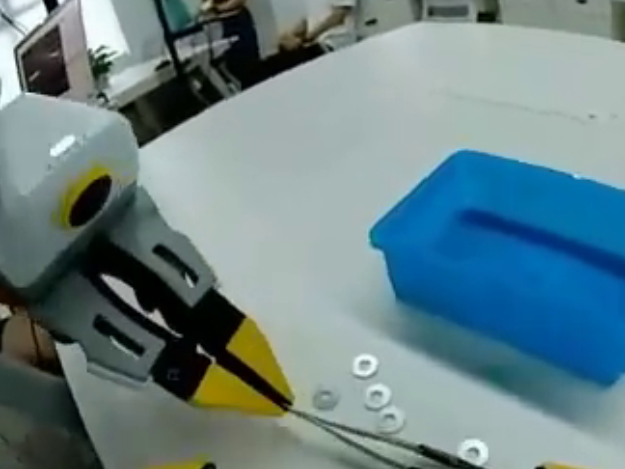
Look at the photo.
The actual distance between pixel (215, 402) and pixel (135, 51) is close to four thousand six hundred forty millimetres.
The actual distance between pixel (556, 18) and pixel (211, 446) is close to two thousand seven hundred ninety-two millimetres.
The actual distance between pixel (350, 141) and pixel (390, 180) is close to one hundred seventeen millimetres.
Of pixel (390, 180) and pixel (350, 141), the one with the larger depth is pixel (350, 141).
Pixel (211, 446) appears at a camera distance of two hundred twelve millimetres.
